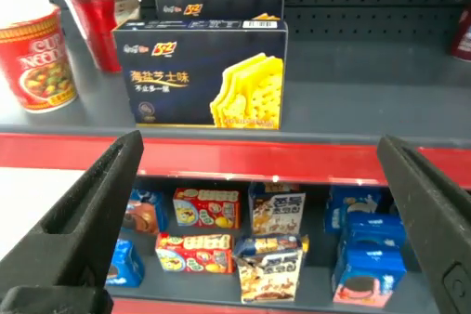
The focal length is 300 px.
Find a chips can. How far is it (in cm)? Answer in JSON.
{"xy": [26, 44], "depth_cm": 33.6}
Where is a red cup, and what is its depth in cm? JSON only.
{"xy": [100, 6], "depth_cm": 41.5}
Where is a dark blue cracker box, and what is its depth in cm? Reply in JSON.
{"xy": [183, 4], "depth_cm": 40.2}
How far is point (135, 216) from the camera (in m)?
0.740
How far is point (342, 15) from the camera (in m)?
0.553
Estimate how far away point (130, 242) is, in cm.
64.2
